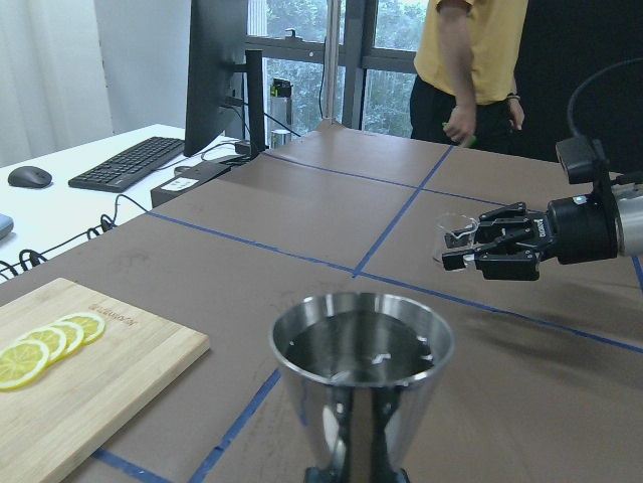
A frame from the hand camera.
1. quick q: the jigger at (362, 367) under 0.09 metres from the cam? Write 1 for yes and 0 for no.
0
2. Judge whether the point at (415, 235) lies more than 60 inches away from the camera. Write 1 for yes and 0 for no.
0
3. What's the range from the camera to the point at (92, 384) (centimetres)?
about 44.1 centimetres
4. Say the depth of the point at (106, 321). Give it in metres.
about 0.525 metres
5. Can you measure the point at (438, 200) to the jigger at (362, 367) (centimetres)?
about 79.9 centimetres
